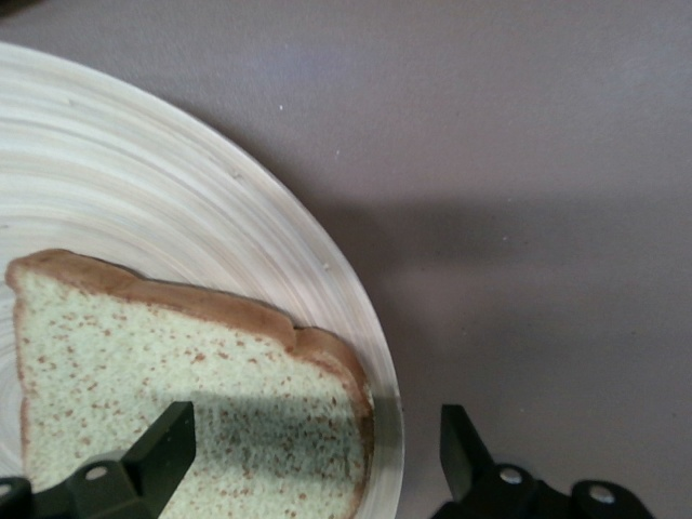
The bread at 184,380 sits 153 mm from the camera.
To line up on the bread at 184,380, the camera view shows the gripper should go up.
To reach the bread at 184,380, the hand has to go left.
